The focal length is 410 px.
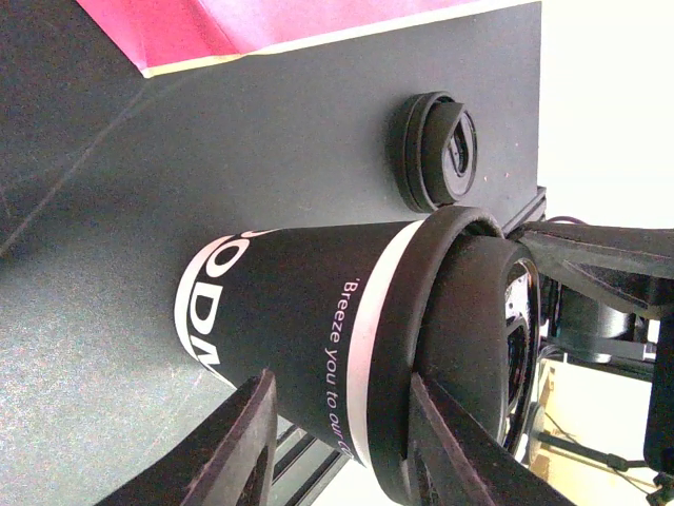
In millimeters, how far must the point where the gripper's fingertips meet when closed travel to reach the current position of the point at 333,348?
12

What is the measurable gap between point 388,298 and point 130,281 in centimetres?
10.2

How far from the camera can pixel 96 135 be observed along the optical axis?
0.14m

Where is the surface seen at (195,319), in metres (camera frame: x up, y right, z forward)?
(-0.023, -0.052, 0.149)

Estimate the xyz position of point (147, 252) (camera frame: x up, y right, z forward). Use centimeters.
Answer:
(0.1, -7.1, 15.4)

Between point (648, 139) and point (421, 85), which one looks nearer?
point (421, 85)

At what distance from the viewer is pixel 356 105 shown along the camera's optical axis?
0.25 m

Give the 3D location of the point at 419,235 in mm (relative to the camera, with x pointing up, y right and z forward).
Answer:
(5, 21, 106)

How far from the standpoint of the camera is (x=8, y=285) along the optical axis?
121 millimetres

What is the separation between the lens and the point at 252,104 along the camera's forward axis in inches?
7.29

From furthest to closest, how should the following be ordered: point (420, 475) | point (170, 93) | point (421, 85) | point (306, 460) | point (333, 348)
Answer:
point (421, 85) > point (306, 460) > point (170, 93) > point (333, 348) > point (420, 475)

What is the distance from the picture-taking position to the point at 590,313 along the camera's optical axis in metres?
0.40

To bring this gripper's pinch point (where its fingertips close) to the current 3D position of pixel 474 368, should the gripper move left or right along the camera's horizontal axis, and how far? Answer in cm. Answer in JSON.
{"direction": "right", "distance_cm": 2.9}

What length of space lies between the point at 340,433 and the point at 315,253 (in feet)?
0.17

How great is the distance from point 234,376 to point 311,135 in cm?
13.2

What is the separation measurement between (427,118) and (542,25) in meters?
0.47

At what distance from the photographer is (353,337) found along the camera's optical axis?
0.10 meters

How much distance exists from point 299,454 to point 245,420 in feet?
0.61

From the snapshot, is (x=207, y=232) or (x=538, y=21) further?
(x=538, y=21)

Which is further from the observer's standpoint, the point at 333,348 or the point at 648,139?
the point at 648,139

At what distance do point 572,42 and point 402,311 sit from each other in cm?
67.0

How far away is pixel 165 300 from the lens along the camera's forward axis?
0.16 m

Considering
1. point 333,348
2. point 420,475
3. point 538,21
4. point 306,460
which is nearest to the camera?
point 420,475

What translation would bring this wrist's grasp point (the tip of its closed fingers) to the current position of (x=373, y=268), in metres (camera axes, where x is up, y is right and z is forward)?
(0.030, 0.008, 0.010)

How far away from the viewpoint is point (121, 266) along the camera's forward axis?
147 mm

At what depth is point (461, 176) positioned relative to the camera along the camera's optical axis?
0.30m

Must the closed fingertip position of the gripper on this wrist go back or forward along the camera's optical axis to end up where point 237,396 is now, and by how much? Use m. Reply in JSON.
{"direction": "back", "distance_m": 0.018}
